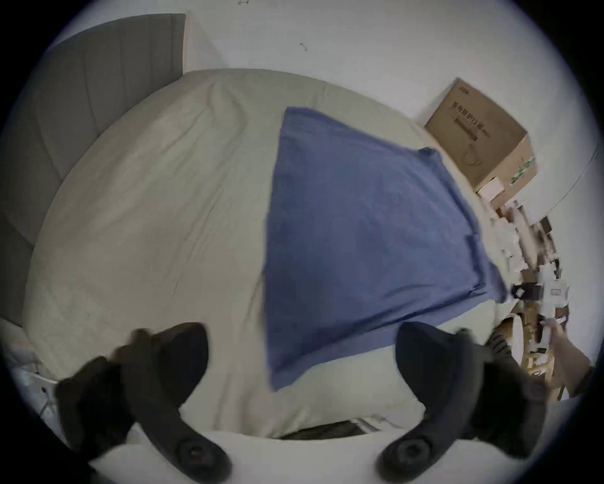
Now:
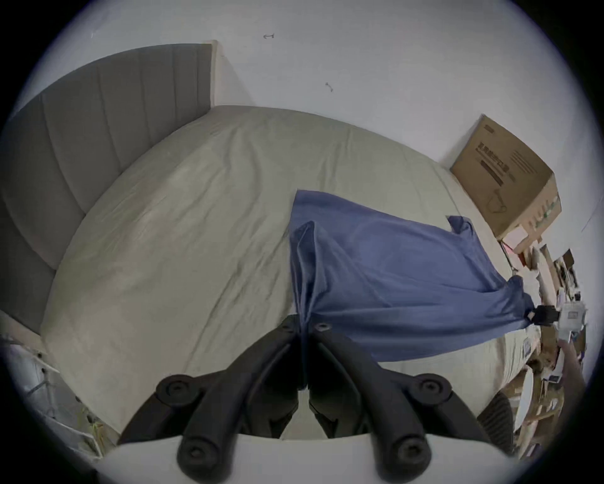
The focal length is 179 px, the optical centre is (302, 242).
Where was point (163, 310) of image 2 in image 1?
[151, 228]
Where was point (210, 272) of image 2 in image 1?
[203, 182]
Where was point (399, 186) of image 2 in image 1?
[378, 127]
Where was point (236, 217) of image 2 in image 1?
[226, 140]
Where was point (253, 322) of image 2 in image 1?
[254, 220]
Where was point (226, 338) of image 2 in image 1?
[225, 241]
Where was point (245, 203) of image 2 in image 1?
[233, 130]
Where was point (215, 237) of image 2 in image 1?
[206, 155]
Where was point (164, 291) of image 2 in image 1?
[152, 209]
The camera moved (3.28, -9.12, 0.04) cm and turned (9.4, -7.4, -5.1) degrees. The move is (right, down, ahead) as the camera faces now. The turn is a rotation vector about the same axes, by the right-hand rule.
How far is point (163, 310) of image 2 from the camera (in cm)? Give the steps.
In image 1: (151, 228)
Lens distortion: too large to triangulate
Depth ≈ 17.6 cm
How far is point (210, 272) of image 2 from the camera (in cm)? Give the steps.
In image 1: (203, 182)
Lens distortion: too large to triangulate
Depth ≈ 22.1 cm
